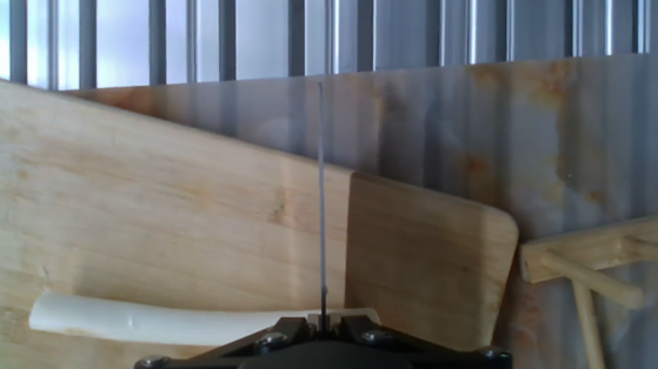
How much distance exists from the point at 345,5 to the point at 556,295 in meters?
0.208

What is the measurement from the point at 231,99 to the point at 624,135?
0.750 ft

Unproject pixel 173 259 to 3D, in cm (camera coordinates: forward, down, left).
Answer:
(29.2, 4.1, 8.5)

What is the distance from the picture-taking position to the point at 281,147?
30.7 cm

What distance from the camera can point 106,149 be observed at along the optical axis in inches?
11.43

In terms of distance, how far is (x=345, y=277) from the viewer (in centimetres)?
29.2

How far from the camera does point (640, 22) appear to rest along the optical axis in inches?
12.09

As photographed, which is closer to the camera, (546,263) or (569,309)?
(546,263)

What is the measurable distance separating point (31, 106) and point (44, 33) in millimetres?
47

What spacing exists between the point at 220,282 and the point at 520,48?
0.216 m

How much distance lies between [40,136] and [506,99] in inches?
10.24

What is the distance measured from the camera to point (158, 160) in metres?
0.290

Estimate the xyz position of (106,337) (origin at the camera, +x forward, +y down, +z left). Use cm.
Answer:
(28.4, 8.1, 11.7)

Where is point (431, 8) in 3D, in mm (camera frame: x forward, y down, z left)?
(306, -102, -59)

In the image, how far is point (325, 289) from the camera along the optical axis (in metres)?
0.284

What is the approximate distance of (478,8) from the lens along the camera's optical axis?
30.7 centimetres

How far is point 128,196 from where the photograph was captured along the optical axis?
0.291 m

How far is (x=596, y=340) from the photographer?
30.7 cm

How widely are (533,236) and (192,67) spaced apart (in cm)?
22.0
